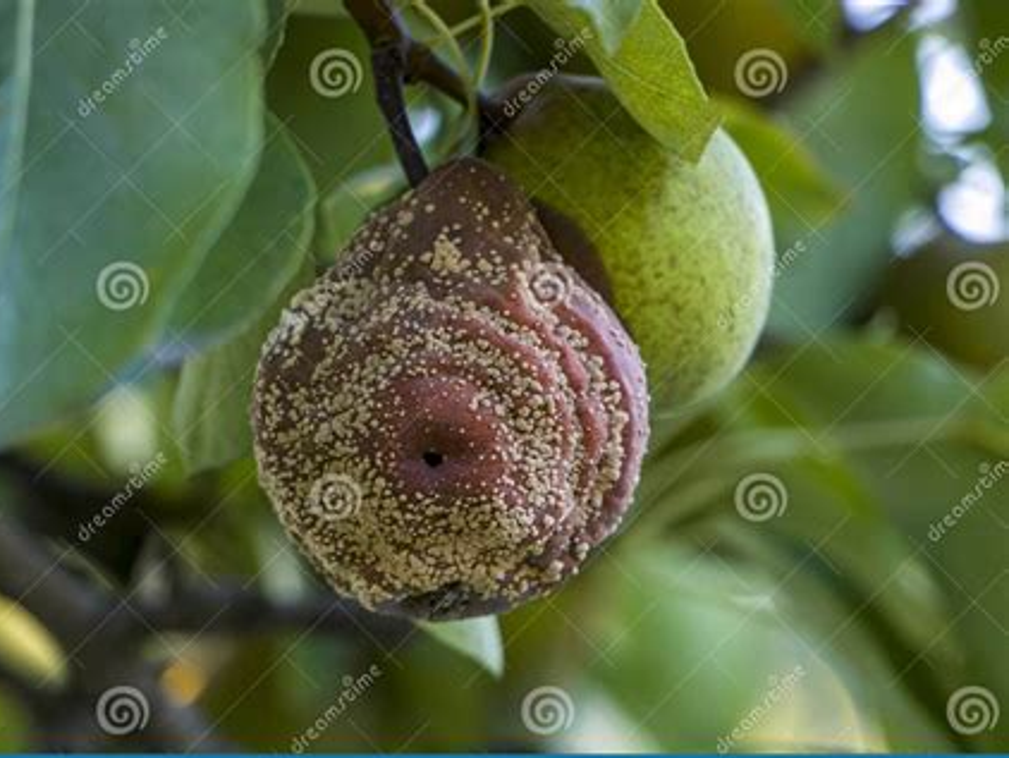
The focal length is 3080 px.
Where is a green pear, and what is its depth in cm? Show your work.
Pixel: (653, 230)
Opposite edges: (529, 84), (747, 357)
Apparent span = sqrt((747 - 529)^2 + (357 - 84)^2) = 349 px
Actual span: about 6.1 cm
Depth = focal length * actual span / apparent span = 3080 * 6.1 / 349 = 53.8 cm
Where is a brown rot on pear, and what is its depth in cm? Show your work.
Pixel: (448, 407)
Opposite edges: (433, 618), (467, 159)
Apparent span = sqrt((467 - 433)^2 + (618 - 159)^2) = 460 px
Actual span: about 7.3 cm
Depth = focal length * actual span / apparent span = 3080 * 7.3 / 460 = 48.9 cm
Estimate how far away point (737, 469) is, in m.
0.693
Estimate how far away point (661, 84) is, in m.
0.500
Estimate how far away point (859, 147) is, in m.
0.728
